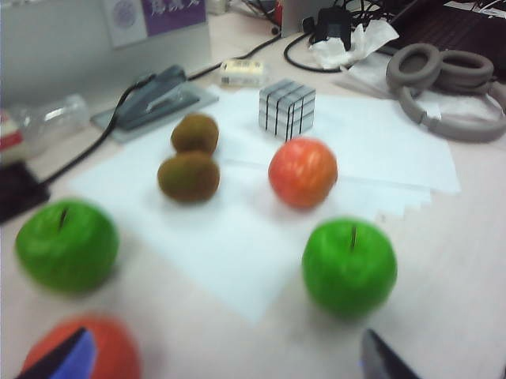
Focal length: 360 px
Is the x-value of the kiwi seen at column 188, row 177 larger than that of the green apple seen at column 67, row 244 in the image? yes
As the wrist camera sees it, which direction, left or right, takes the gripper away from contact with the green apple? right
